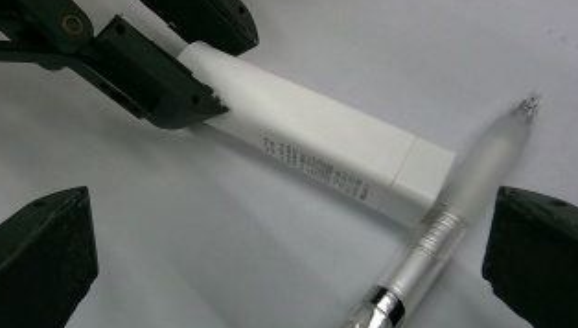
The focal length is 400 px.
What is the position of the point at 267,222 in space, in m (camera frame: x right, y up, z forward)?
(-0.007, -0.018, 0.123)

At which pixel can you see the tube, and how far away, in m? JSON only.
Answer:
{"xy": [304, 144], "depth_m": 0.115}

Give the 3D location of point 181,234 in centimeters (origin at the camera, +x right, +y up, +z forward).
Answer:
(-3.4, -2.2, 12.2)

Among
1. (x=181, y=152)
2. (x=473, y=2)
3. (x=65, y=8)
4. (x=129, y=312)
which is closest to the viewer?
(x=65, y=8)

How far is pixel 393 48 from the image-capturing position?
0.506ft

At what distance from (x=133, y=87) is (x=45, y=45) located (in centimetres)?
2.4

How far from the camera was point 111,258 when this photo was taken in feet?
0.389

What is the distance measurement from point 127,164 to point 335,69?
83 millimetres

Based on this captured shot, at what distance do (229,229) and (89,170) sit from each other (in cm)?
5.5

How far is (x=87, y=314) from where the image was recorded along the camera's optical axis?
0.111 meters

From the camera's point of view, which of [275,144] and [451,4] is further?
[451,4]

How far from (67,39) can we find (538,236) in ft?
0.343

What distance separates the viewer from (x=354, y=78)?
0.148m

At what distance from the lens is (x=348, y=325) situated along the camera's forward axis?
0.101 m

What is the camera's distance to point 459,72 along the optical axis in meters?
0.148

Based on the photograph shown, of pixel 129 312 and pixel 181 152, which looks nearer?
pixel 129 312

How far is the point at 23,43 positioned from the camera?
87 mm

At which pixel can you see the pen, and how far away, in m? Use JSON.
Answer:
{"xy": [424, 246], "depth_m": 0.110}

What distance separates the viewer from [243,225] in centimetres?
12.3
